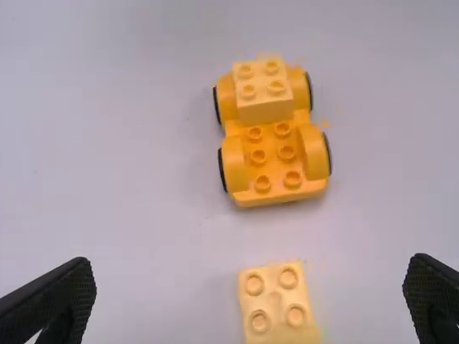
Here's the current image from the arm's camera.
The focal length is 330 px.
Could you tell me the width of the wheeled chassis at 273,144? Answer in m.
Somewhere near 0.051m.
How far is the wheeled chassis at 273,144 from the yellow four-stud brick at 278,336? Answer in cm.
9.4cm
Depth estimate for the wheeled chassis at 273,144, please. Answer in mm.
The wheeled chassis at 273,144 sits about 182mm away.
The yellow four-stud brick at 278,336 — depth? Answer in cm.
About 13.8cm.
